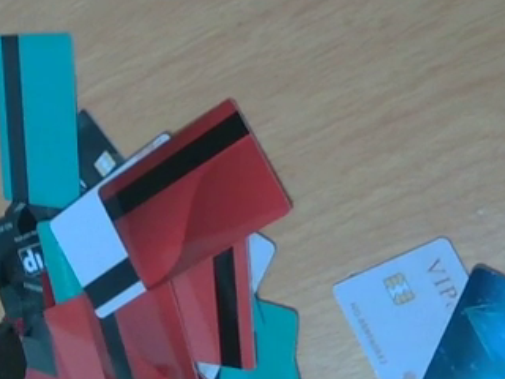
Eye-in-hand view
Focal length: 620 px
**Question:** To push the red card at pixel 207,188 away from the gripper, which side of it should your hand go on, right or left, as seen from the camera?
**Answer:** right

**Question:** If the picture were mirrored horizontally, on which side of the red card at pixel 207,188 would the white card at pixel 396,305 show up, left or right?
**Answer:** left

